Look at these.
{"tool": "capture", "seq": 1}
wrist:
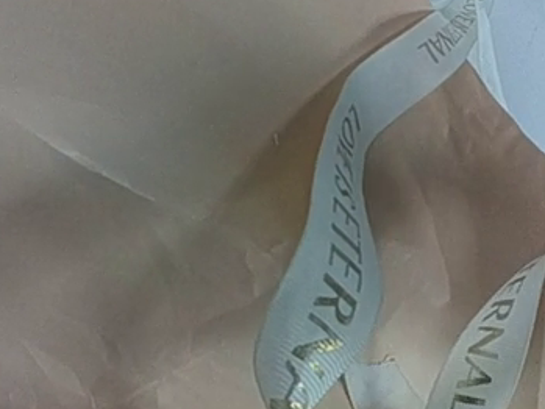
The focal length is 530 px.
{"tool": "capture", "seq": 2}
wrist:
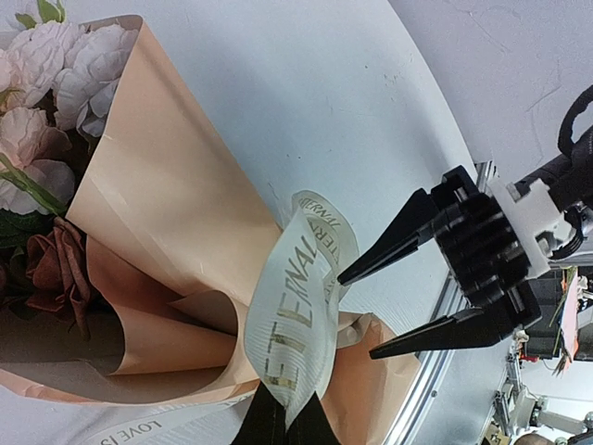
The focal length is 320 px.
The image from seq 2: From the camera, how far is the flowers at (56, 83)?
That's 12.4 cm.

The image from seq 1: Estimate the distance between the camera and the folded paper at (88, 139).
Around 11.8 cm.

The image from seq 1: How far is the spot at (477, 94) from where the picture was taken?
The spot at (477, 94) sits about 19.6 cm away.

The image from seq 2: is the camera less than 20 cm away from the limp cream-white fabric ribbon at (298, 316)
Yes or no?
Yes.

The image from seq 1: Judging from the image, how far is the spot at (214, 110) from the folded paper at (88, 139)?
I'd say 3.5 cm.

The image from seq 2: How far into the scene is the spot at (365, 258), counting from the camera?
Roughly 18.9 cm from the viewpoint.

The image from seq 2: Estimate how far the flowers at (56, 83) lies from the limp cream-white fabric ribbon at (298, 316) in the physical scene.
About 16.4 cm.

